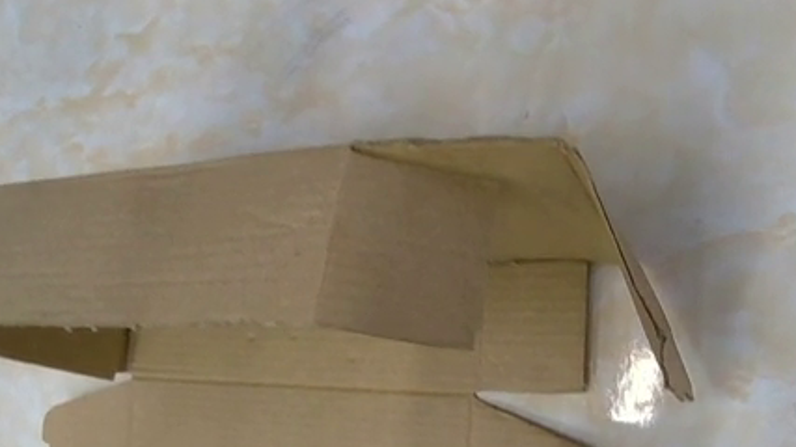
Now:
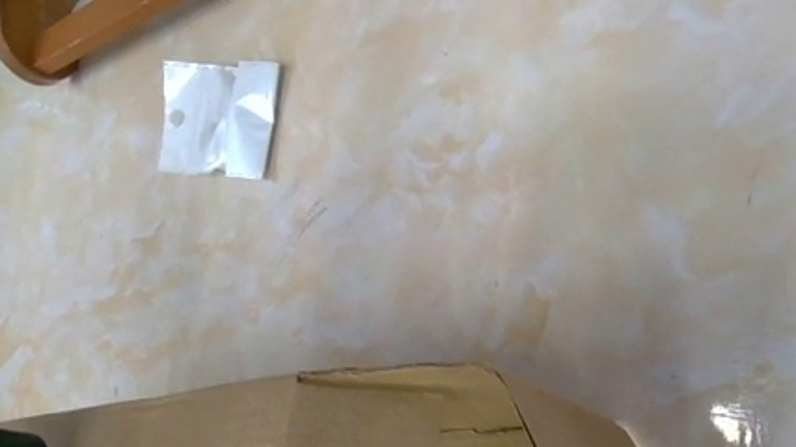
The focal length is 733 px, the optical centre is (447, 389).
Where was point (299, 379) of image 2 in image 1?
[353, 148]
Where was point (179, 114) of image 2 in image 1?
out of view
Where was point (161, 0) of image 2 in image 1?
out of view
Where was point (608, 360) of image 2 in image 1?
[633, 200]
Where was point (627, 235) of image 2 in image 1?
[670, 77]
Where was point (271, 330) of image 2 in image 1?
[272, 144]
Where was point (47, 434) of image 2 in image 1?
moved
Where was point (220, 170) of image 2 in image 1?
out of view
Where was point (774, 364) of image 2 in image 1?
out of view
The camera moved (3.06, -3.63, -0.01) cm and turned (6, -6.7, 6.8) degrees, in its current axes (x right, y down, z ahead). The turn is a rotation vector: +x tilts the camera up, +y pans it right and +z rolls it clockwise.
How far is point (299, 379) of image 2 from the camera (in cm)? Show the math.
In image 1: (353, 148)
Lens distortion: small
With the camera's turn undone = (353, 148) rotated by (-6, 6.7, -6.8) degrees = (418, 240)
Parallax in y = 240 - 379 = -139 px
Pixels from centre = 240 - 389 = -149 px
Depth = (focal length · move down - pixels from centre · move ahead) / parallax = (733 · (-3.63) - (-149) · (-0.01)) / (-139) = (-2660.79 - 1.49) / (-139) = -2662.28 / (-139) = 19.2 cm
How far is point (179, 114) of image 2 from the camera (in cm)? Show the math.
In image 1: out of view, so can't triangulate
Estimated depth ≈ 34.3 cm
